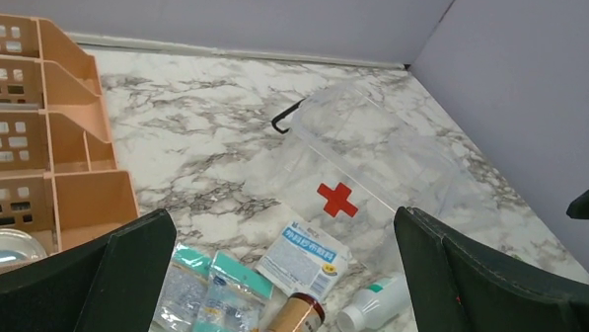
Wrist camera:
1. Discarding the one that sits lower in the picture, which of the white bottle at 380,301 or the red cross is kept?
A. the white bottle
B. the red cross
B
2. Taking the top-left corner as the origin, which would have the minimum y pixel coordinate, the red cross or the white bottle at 380,301?
A. the red cross
B. the white bottle
A
